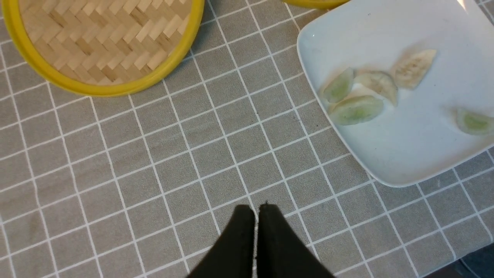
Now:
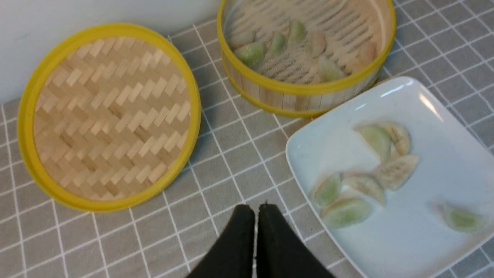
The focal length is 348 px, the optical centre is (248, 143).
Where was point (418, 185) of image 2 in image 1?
[433, 86]
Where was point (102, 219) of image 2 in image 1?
[101, 104]
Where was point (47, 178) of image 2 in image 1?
[39, 59]
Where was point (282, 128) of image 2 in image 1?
[294, 19]
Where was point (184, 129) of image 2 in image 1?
[186, 13]
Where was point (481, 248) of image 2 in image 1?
[487, 151]
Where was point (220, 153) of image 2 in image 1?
[224, 44]
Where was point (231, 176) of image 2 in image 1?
[236, 68]
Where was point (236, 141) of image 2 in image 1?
[242, 31]
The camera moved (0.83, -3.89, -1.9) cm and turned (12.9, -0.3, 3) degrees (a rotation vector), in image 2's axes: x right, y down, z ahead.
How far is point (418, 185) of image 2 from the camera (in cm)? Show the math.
Same point in image 1: (433, 86)
Lens distortion: small
Without the rotation = (433, 86) rotated by (-12.9, 0.3, -3) degrees = (432, 155)
Parallax in y = 155 - 185 = -30 px
Pixels from centre = 155 - 143 = 12 px
Depth = (focal length * move down - pixels from centre * move ahead) / parallax = (348 * (-3.89) - 12 * (-1.9)) / (-30) = (-1353.72 - (-22.8)) / (-30) = -1330.92 / (-30) = 44.4 cm
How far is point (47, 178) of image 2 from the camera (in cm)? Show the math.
Same point in image 1: (39, 59)
Lens distortion: small
Without the rotation = (39, 59) rotated by (-12.9, 0.3, -3) degrees = (45, 150)
Parallax in y = 150 - 178 = -28 px
Pixels from centre = 150 - 143 = 7 px
Depth = (focal length * move down - pixels from centre * move ahead) / parallax = (348 * (-3.89) - 7 * (-1.9)) / (-28) = (-1353.72 - (-13.3)) / (-28) = -1340.42 / (-28) = 47.9 cm
